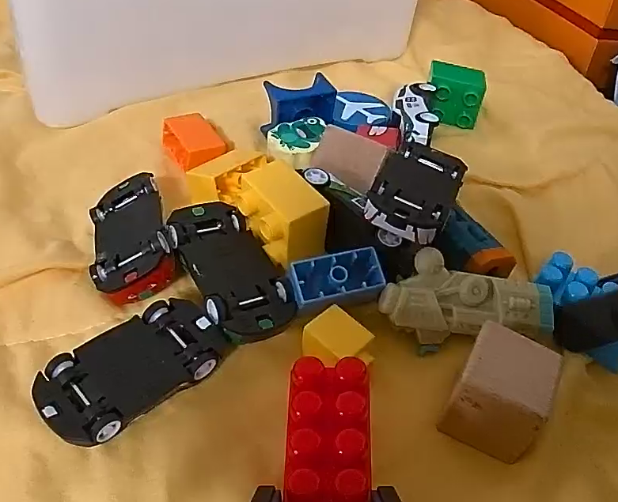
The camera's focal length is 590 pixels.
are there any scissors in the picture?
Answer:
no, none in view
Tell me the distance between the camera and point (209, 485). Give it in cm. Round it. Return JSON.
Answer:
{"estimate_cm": 16}
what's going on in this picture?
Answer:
a jumble of toy cars, plastic building bricks and wooden blocks is spread out on a yellow cloth, with a white container behind them.
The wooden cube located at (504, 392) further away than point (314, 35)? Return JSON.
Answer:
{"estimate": false}
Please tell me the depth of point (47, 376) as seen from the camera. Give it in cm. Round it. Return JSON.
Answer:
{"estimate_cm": 16}
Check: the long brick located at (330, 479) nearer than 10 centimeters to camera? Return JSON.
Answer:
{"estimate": false}
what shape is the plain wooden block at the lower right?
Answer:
roughly a cube
